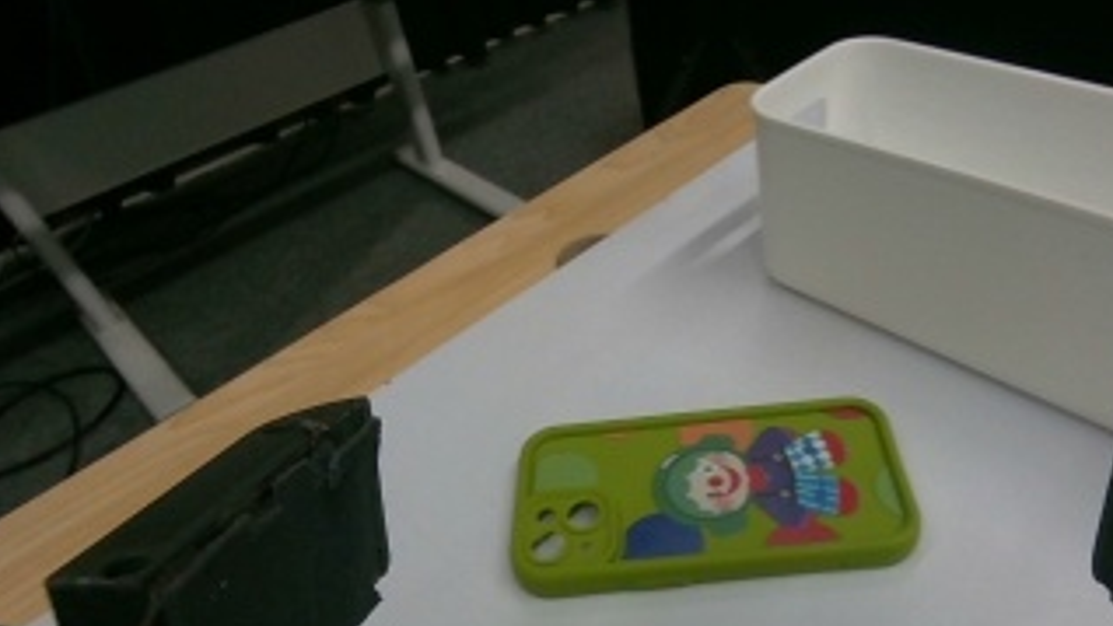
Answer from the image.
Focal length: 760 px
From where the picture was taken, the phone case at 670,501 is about 29.0 cm away.
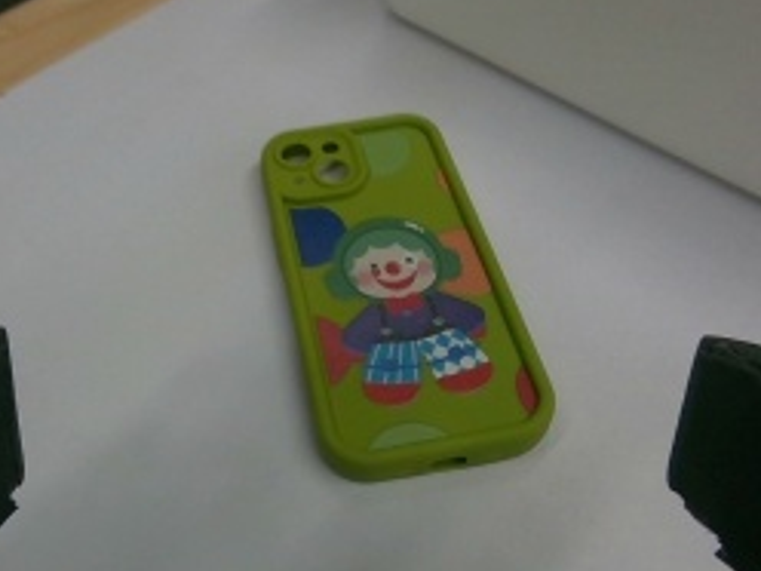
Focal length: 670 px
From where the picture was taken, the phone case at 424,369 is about 21.6 cm away.
